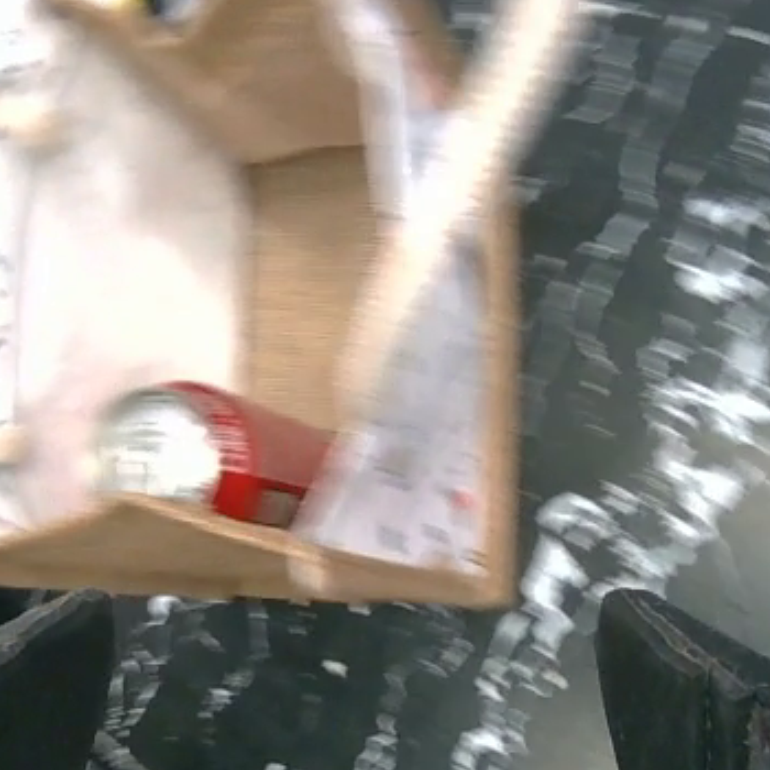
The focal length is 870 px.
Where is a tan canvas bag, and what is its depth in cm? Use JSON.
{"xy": [190, 166], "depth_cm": 38.8}
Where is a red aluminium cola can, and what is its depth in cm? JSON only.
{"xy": [199, 443], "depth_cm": 28.6}
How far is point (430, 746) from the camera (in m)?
0.367
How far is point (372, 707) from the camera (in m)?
0.378
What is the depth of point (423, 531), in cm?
30.5
